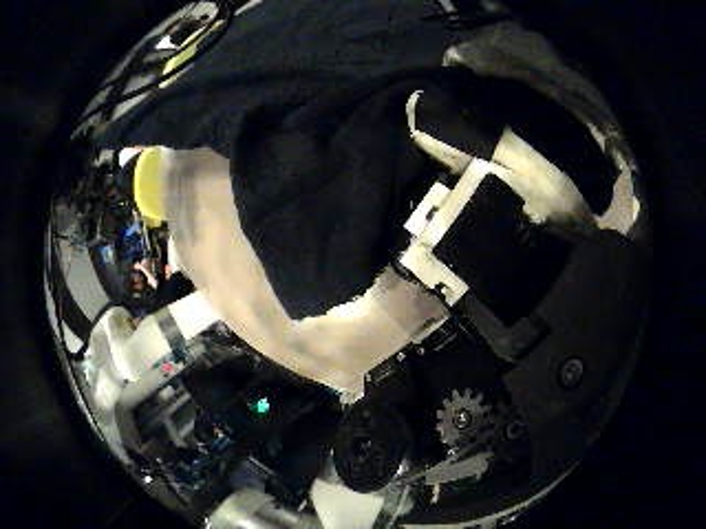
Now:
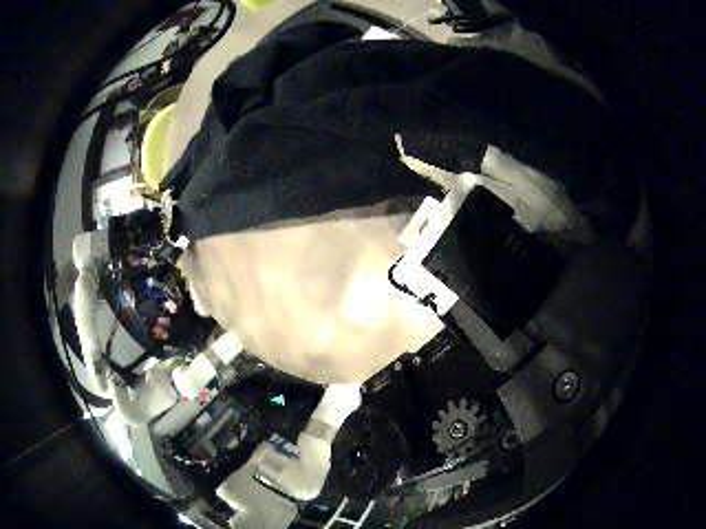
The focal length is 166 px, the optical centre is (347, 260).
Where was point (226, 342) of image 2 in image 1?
[191, 306]
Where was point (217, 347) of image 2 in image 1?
[177, 310]
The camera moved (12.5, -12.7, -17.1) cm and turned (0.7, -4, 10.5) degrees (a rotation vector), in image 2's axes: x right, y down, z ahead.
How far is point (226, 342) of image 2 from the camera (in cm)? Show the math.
Match in image 1: (191, 306)
Lens distortion: too large to triangulate
Depth ≈ 48.9 cm
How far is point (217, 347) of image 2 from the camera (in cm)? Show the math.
Match in image 1: (177, 310)
Lens distortion: too large to triangulate
Depth ≈ 45.4 cm
